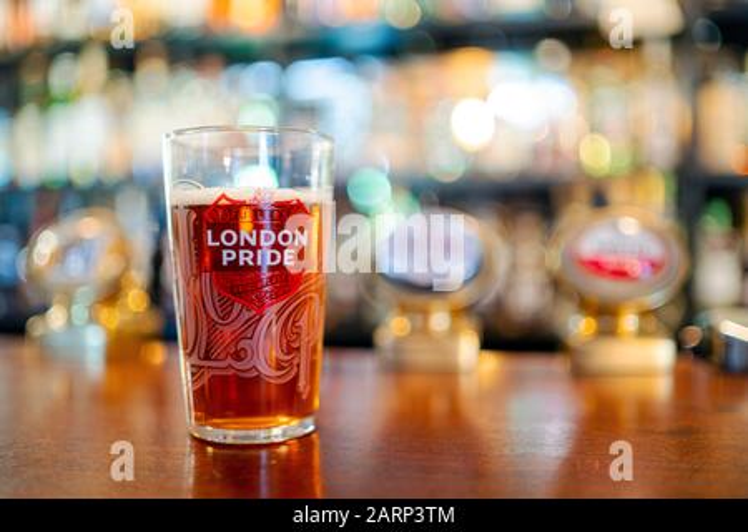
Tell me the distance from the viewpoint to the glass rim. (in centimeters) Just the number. 66.9
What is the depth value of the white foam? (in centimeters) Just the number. 65.5
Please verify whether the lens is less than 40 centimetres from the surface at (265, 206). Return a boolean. false
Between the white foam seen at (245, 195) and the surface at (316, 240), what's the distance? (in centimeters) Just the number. 4.7
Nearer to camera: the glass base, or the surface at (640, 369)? glass base
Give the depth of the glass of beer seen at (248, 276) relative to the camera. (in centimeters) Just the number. 65.2
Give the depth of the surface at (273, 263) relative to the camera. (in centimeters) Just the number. 65.5
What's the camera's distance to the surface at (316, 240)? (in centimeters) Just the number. 67.8
